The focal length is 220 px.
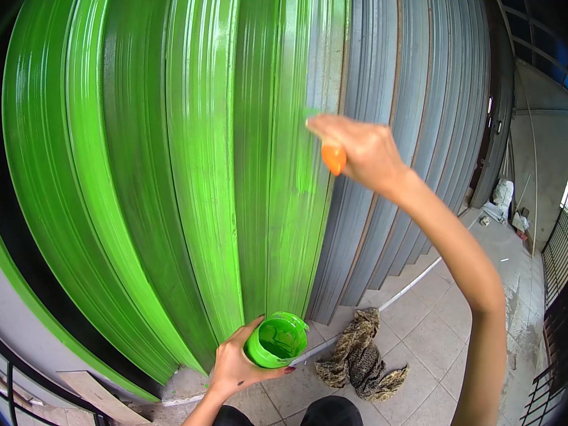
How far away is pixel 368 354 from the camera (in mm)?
600

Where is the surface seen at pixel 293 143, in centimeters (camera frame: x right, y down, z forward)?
(1.6, -11.4, 34.9)

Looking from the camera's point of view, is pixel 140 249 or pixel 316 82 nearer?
pixel 140 249

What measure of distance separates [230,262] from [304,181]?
0.188 meters

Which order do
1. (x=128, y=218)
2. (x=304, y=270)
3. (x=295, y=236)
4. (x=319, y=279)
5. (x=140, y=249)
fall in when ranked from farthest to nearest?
(x=319, y=279) → (x=304, y=270) → (x=295, y=236) → (x=140, y=249) → (x=128, y=218)

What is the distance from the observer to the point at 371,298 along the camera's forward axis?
899 millimetres

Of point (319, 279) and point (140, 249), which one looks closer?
point (140, 249)

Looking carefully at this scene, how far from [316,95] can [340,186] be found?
23.5 cm

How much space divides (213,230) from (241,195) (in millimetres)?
76

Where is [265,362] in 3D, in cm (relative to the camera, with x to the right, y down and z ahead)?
(-2.6, 21.7, 26.4)

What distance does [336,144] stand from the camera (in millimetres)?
208

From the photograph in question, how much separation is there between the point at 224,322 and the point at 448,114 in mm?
986

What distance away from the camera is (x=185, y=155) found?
0.282 m

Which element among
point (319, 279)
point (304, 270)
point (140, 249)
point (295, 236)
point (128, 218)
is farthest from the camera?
point (319, 279)

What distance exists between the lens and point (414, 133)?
1.552ft

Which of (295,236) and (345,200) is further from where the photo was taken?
(345,200)

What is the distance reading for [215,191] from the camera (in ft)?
0.963

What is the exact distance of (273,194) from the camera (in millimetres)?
395

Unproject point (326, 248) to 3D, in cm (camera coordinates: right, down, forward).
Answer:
(11.6, 9.5, 58.1)

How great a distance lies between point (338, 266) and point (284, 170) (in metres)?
0.355

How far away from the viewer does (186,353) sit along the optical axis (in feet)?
1.383

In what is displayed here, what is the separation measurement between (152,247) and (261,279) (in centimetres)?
26.5

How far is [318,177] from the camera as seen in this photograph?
0.377 meters
